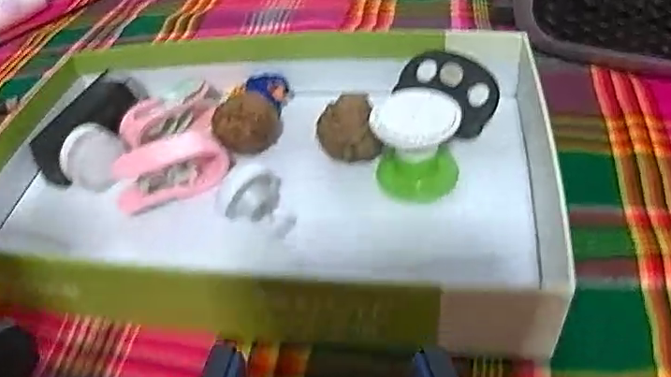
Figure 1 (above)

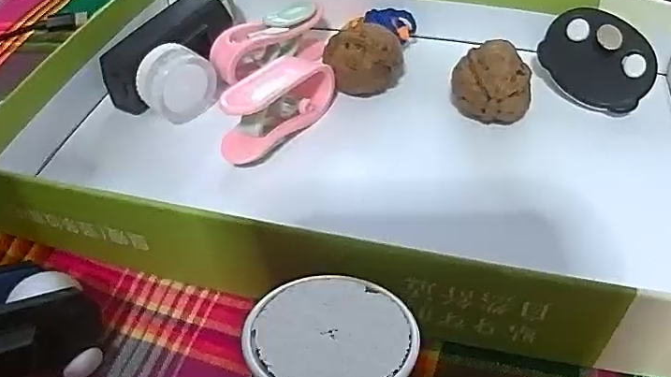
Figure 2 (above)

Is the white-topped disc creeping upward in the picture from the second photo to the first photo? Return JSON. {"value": "yes"}
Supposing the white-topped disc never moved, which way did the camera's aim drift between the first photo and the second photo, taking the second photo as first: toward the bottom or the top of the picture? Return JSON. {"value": "the bottom"}
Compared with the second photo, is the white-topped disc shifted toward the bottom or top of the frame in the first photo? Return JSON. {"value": "top"}
